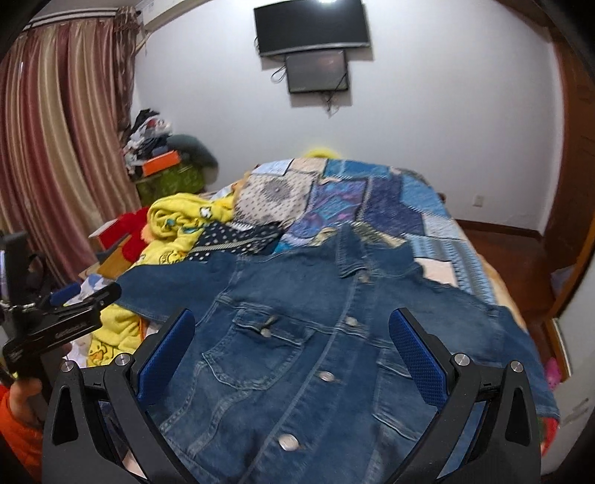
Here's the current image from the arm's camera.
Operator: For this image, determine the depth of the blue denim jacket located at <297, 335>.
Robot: 31.0cm.
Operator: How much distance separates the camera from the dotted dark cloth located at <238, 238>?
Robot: 60.4cm.
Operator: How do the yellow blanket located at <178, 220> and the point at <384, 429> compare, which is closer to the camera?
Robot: The point at <384, 429>.
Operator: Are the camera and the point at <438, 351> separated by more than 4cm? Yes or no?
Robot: Yes.
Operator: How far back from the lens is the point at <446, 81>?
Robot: 93.4cm.
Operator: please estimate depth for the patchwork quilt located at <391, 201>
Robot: 66.8cm.
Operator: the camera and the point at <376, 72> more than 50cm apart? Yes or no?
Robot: Yes.
